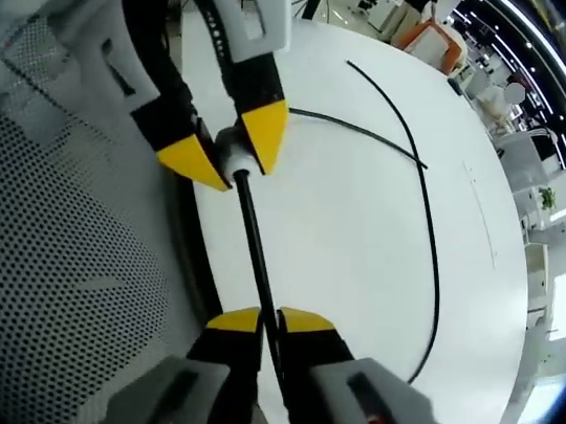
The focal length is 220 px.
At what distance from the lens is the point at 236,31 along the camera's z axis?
5.7 cm

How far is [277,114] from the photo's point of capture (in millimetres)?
90

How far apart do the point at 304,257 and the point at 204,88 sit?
0.747ft

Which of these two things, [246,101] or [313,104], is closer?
[246,101]

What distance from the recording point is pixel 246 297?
0.177 meters

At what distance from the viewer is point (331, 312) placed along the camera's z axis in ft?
0.641

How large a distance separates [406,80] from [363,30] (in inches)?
131.18

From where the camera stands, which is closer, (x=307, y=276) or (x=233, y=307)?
(x=233, y=307)

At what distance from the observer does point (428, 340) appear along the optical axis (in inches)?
8.69

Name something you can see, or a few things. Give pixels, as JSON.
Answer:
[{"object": "black cable", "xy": [251, 232]}]

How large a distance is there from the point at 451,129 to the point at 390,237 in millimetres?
445

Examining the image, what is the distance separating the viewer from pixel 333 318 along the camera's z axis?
0.635 ft

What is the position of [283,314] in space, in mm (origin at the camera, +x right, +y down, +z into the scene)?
(1, 51, 102)

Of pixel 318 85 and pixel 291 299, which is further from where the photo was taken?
pixel 318 85

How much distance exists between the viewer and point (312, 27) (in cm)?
37.5

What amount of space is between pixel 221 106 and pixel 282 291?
0.209m

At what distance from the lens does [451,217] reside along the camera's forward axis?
306 millimetres

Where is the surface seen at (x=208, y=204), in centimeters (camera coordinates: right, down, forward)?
(-6.7, -0.7, 19.1)
